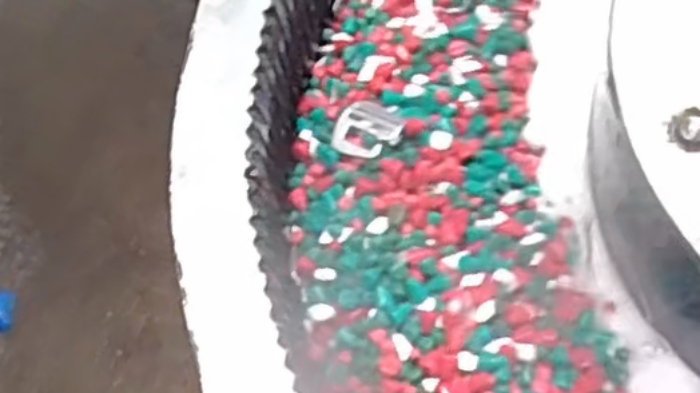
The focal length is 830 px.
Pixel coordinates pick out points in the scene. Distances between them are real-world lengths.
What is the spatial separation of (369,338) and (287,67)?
0.673ft

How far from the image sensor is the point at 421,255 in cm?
56.7

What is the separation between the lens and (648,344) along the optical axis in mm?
549

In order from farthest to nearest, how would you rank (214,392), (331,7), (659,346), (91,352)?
(91,352)
(331,7)
(659,346)
(214,392)

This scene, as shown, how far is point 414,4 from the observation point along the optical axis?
2.147 ft

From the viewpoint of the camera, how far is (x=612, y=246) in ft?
1.886

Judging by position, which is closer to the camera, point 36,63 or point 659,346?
point 659,346

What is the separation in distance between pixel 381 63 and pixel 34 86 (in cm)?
119.1

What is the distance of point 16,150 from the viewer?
159.2cm

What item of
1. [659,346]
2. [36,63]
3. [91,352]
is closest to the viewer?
[659,346]

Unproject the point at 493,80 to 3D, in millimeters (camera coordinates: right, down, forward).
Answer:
(111, -90, 641)

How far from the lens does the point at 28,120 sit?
1.611 m

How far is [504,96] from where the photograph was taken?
639mm

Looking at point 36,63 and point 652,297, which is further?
point 36,63

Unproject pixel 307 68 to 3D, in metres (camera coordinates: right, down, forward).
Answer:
(-0.033, -0.101, 0.652)

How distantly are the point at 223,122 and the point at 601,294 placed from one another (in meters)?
0.286

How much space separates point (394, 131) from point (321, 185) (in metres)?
0.066

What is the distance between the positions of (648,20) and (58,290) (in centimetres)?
124.7

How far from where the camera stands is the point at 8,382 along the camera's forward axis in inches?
55.10

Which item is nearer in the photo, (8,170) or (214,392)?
(214,392)

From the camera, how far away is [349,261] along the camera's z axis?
0.569 meters

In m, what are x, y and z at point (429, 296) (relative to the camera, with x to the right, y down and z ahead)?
(0.053, 0.066, 0.554)

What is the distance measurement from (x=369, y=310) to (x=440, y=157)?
0.128m
